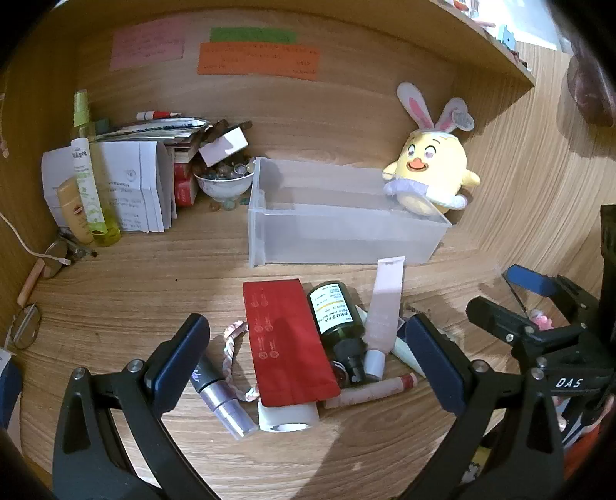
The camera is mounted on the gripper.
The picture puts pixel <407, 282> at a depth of 28.6 cm.
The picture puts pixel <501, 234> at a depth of 33.4 cm.
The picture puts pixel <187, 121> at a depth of 25.8 cm.
